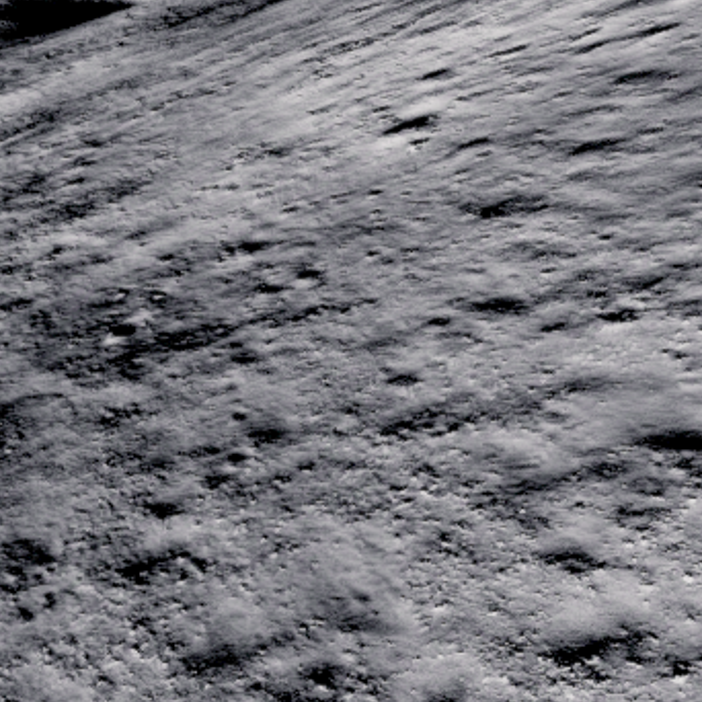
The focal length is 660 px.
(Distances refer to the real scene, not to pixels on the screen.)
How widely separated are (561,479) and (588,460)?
1.30 feet

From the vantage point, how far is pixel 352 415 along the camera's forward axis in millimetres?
9889

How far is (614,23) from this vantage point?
58.5 ft

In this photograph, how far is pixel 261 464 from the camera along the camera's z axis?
9.64 meters

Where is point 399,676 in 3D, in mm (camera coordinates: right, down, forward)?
(497, 3329, 6247)

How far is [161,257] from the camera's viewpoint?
17646 millimetres

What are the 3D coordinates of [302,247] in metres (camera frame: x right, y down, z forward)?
(-1.09, -2.14, 15.11)

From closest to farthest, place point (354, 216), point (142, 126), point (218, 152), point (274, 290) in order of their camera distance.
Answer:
point (274, 290), point (354, 216), point (218, 152), point (142, 126)

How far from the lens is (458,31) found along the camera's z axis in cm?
2269

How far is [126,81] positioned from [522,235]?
122ft

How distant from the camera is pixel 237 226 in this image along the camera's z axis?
17.5 meters

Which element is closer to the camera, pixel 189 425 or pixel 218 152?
pixel 189 425

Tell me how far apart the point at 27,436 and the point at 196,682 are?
7.58 metres

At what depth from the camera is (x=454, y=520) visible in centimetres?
767

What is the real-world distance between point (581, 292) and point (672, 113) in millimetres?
5229

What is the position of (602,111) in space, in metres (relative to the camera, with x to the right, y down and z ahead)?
(5.04, -4.63, 14.62)

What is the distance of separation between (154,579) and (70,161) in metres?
26.0

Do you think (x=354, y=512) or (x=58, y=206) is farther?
(x=58, y=206)

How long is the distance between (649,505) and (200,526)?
5767 mm

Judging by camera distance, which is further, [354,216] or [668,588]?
[354,216]

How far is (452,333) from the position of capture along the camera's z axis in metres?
10.7

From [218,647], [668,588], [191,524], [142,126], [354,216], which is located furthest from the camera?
[142,126]

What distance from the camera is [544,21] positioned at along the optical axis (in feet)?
65.7
